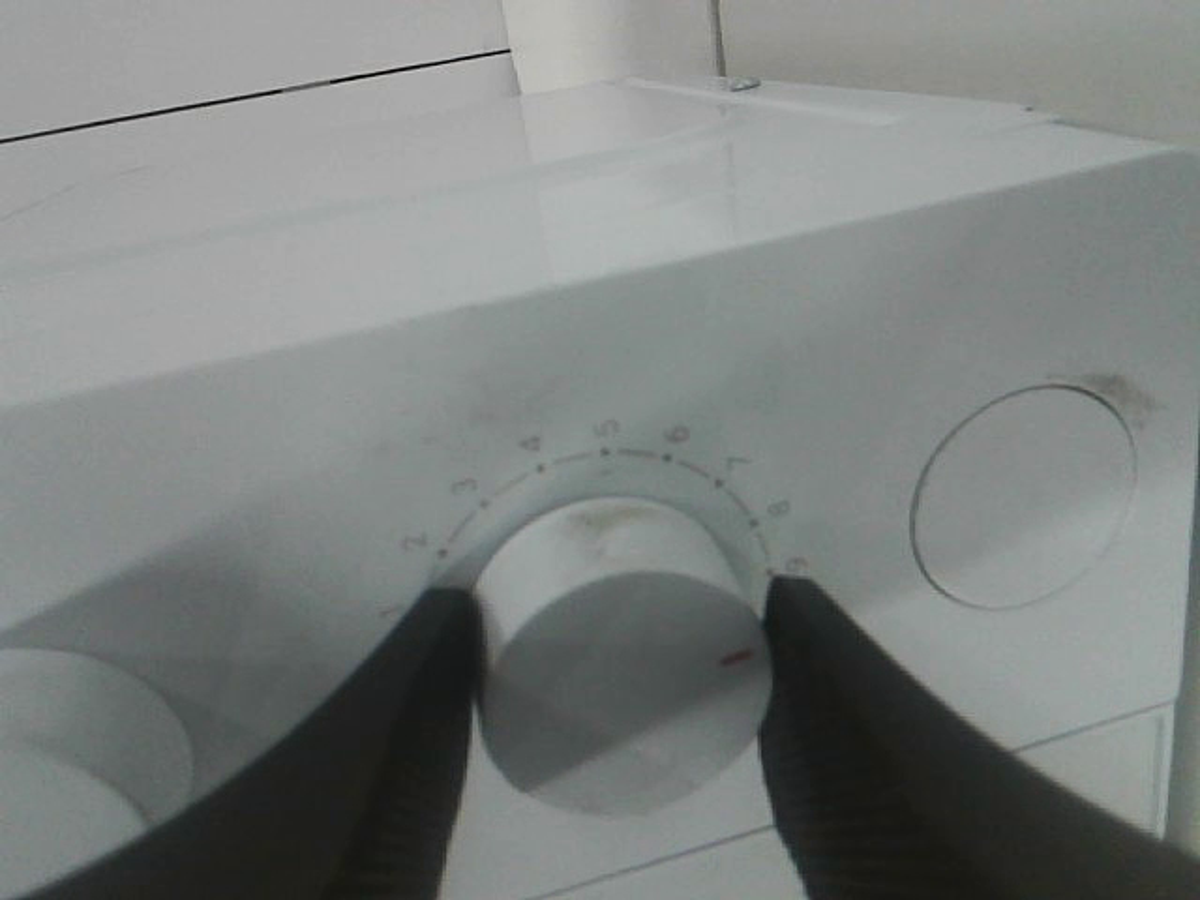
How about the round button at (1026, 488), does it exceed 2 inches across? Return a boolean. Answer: false
